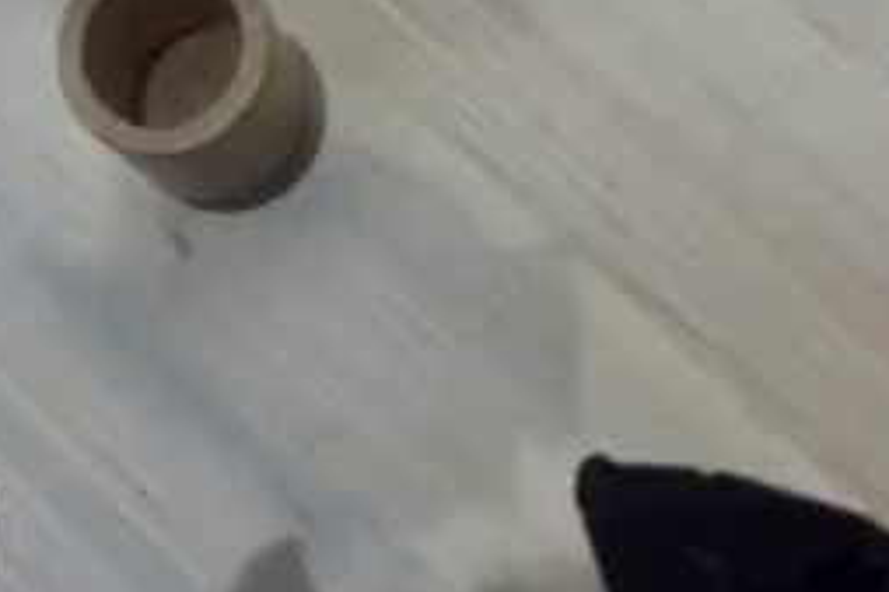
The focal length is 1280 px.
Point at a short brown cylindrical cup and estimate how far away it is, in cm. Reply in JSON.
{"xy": [155, 26], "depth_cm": 36.6}
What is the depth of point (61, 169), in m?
0.397
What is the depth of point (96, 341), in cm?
39.0
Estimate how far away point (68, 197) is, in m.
0.396
